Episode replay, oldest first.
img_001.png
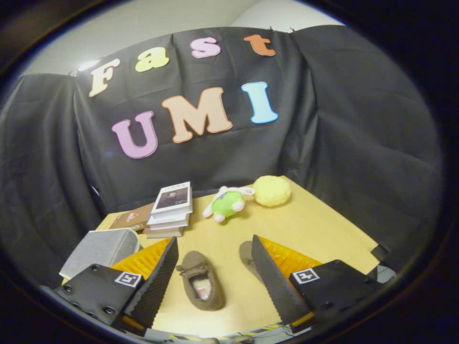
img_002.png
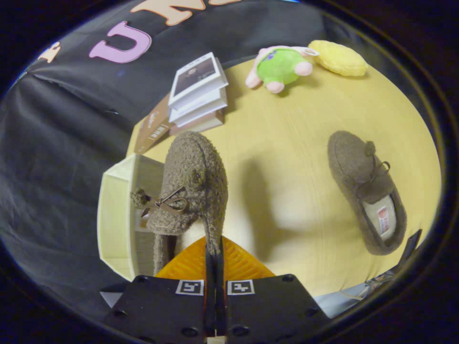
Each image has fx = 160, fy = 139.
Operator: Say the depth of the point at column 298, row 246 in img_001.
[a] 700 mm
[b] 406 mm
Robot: b
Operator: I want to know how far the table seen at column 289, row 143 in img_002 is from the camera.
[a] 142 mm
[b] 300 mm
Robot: b
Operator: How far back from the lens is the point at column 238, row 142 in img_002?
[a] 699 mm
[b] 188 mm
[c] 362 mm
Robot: c
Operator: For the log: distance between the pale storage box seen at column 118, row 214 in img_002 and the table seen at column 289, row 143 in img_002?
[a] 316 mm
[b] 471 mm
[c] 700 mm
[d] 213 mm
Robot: b
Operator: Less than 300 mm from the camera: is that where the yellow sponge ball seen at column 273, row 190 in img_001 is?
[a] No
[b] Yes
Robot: a
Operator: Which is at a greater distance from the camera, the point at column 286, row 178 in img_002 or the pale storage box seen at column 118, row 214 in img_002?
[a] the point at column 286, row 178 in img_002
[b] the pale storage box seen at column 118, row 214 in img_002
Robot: b
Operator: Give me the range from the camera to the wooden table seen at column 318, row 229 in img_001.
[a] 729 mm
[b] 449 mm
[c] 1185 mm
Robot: b
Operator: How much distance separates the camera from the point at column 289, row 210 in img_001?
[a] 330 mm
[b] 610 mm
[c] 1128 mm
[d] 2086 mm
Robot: b
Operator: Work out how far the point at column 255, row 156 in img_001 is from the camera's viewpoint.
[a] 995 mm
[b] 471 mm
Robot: a
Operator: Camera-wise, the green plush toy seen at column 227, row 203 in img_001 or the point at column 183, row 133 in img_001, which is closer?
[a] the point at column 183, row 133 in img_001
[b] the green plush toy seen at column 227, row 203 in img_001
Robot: b
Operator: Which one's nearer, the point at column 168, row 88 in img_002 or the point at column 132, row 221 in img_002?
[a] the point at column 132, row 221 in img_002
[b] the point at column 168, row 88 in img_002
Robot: a
